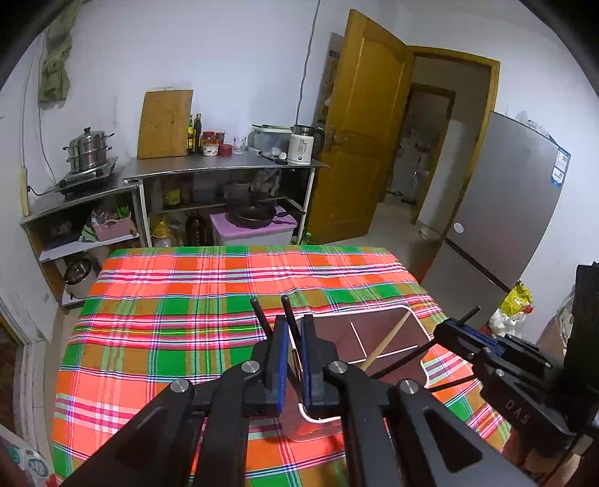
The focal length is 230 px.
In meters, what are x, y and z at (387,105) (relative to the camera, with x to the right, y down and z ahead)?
(0.726, -1.253, 1.424)

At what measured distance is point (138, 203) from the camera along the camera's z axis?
0.891 meters

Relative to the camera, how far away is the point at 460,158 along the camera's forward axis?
2.052m

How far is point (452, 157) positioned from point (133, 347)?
10.484 feet

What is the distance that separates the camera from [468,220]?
0.920 metres

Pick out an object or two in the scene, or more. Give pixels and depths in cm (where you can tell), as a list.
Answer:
- metal counter [224, 164]: 109.4 cm
- grey fridge [505, 206]
- wooden door [359, 131]: 145.5 cm
- wooden chopstick [389, 337]: 19.3 cm
- plaid tablecloth [187, 318]: 32.9 cm
- pink divided utensil holder [411, 318]: 23.8 cm

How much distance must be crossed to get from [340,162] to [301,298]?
1409mm

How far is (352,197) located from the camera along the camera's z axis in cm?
183.0

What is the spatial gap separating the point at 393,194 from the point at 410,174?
0.561 meters

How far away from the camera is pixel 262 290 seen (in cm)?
42.8

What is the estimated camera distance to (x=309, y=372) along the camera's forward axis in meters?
0.077

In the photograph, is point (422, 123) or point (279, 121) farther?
point (422, 123)

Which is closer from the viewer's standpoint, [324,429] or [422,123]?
[324,429]

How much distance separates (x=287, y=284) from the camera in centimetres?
45.0

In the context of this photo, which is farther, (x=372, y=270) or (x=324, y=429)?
(x=372, y=270)

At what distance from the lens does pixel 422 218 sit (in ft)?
9.125

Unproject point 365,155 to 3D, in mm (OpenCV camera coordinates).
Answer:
(548, -848, 1634)

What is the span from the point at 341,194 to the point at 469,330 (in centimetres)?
171.5
